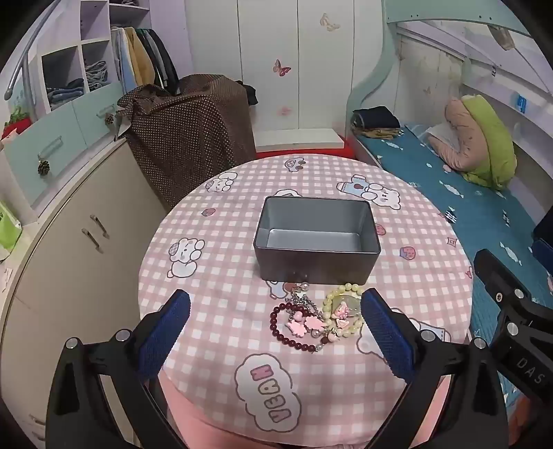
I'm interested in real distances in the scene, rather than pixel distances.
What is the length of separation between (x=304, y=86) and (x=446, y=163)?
1.154 m

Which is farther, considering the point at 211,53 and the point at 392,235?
the point at 211,53

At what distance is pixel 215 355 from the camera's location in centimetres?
21.2

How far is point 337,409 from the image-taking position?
15.9 centimetres

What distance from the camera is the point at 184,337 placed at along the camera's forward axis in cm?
22.7

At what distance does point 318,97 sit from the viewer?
1358mm

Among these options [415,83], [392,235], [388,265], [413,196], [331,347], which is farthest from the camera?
[415,83]

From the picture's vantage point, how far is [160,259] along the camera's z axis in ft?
1.036

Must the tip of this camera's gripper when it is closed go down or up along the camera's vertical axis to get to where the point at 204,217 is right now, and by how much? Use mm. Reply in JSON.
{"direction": "up", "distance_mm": 61}

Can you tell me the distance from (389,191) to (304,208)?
0.743ft

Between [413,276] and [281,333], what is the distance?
205mm

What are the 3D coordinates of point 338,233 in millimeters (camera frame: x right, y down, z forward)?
(97, 3, 331)

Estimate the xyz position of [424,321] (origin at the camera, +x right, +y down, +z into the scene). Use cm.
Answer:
(19.3, 11.8, 21.4)

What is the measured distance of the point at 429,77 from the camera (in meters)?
1.082

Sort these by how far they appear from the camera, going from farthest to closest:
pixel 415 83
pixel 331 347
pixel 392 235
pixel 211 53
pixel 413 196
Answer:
pixel 415 83
pixel 211 53
pixel 413 196
pixel 392 235
pixel 331 347

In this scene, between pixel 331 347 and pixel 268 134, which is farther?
pixel 268 134

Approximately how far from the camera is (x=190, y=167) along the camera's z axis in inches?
35.27

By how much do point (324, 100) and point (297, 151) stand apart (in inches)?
20.05

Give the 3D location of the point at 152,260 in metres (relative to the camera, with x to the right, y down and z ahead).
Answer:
(-0.212, 0.049, 0.316)

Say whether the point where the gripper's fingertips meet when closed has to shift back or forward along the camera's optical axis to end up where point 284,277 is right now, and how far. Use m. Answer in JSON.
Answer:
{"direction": "forward", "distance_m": 0.140}

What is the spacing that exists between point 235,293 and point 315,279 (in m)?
0.106

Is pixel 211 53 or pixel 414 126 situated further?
pixel 414 126

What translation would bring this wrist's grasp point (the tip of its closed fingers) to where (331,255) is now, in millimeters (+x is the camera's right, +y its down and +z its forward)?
(60, -8, 98)

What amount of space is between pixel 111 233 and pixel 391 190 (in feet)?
3.123

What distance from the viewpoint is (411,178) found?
948mm

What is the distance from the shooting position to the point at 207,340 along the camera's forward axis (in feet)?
0.741

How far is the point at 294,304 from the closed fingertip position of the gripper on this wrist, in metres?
0.135
